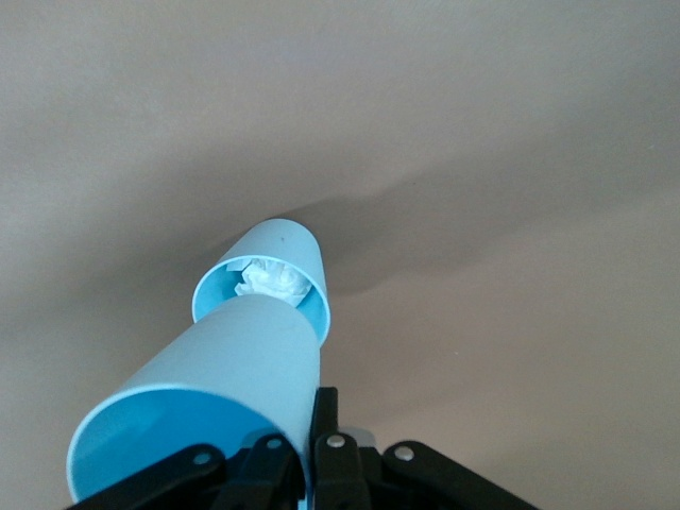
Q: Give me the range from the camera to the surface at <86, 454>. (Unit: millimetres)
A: The depth is 132 mm.
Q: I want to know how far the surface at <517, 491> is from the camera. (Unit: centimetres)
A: Approximately 41.1 cm.
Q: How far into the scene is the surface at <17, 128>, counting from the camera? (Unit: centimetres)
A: The depth is 26.4 cm.
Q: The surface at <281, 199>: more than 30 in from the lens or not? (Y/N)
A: N
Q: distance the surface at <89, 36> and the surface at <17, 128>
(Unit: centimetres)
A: Roughly 8.1 cm in a straight line.
